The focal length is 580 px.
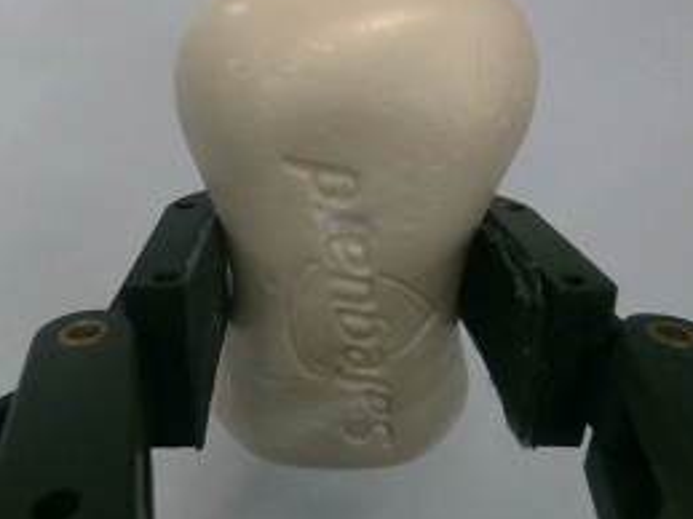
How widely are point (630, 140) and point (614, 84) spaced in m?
0.02

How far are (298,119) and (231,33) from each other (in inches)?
0.58

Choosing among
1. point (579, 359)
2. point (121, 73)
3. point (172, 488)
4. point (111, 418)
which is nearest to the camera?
point (111, 418)

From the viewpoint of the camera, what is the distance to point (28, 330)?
17.0 cm

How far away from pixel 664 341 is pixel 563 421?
0.71 inches

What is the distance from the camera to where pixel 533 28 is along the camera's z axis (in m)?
0.21

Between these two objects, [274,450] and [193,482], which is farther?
[193,482]

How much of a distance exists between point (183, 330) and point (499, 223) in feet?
0.18

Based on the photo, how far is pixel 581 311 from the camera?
0.08 m

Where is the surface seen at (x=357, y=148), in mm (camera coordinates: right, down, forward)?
(1, -16, 83)

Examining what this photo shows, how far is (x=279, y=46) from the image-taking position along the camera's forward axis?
0.08 m

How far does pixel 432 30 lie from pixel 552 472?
0.15 meters

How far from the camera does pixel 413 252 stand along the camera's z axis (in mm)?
93

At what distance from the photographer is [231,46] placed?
7.8 cm

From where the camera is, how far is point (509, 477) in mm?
179

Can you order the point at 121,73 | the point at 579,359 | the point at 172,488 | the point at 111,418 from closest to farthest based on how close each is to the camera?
1. the point at 111,418
2. the point at 579,359
3. the point at 172,488
4. the point at 121,73

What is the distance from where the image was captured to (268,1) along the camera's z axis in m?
0.08

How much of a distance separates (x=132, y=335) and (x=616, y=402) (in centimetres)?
6.2

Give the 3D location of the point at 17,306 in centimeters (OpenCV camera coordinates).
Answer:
(-10.1, 1.4, 17.1)

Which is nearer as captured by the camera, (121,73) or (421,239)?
(421,239)

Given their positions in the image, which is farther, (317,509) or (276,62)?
(317,509)

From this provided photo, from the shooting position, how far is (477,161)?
0.289ft

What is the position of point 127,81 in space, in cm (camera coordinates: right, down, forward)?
(-7.4, -6.0, 18.9)
